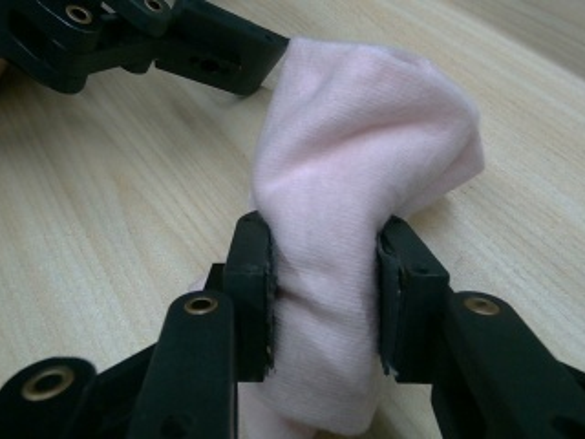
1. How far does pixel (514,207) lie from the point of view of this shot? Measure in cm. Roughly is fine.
12 centimetres
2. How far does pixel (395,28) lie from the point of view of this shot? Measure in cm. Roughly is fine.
14 centimetres
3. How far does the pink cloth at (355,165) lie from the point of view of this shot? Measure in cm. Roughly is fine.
8 centimetres
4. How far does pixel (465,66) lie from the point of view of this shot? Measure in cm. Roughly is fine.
13 centimetres
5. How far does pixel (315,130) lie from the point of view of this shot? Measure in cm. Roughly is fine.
8 centimetres
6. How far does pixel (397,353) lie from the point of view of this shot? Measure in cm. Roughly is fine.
7 centimetres
